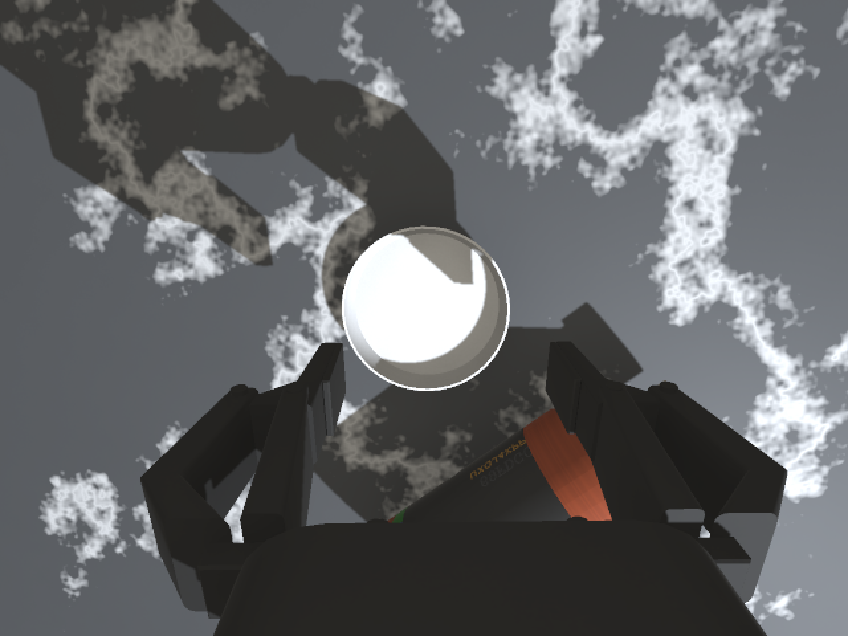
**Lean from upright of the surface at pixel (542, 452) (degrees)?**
25

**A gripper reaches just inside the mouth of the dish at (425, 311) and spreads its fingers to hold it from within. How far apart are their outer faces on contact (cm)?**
7

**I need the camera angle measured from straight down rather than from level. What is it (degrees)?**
13

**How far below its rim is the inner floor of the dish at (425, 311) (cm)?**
1

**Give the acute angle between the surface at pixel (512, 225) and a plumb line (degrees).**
90

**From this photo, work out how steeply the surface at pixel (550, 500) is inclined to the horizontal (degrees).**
34

